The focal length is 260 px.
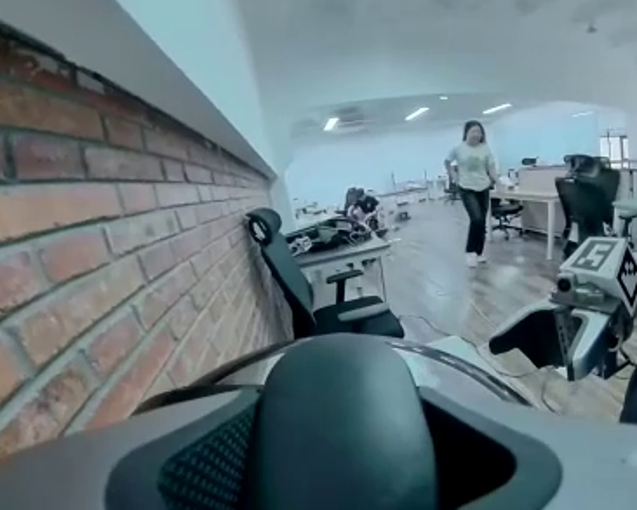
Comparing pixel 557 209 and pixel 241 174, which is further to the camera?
pixel 557 209

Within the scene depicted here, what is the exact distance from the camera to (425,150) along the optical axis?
5.578 metres

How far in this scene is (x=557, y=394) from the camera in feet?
3.222

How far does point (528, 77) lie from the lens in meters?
2.682

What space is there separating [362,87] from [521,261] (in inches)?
109.47

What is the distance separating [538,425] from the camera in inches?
2.22

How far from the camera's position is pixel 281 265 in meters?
1.192

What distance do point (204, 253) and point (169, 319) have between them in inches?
10.57

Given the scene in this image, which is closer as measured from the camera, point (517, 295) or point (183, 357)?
point (183, 357)

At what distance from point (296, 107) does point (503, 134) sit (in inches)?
190.76

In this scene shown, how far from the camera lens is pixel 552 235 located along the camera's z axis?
2479 mm

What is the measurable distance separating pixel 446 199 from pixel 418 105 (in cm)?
219.0

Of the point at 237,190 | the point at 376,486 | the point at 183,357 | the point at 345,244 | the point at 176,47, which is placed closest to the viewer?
the point at 376,486

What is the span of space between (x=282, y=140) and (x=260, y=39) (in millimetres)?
1162

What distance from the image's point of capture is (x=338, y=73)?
2641mm

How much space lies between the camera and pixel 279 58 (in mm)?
2509

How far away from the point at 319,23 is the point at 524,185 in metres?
3.534

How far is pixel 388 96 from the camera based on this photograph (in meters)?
2.786

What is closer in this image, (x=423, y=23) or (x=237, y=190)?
(x=237, y=190)

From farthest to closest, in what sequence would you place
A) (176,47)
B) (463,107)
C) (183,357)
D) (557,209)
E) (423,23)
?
(463,107)
(557,209)
(423,23)
(183,357)
(176,47)

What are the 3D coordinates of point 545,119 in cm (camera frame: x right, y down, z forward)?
(457.2, -282.6, 394.1)

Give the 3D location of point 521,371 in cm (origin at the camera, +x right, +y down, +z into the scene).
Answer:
(120.4, 69.7, 123.5)

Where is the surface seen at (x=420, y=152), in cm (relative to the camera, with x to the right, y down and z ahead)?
(233.1, -239.8, 560.6)
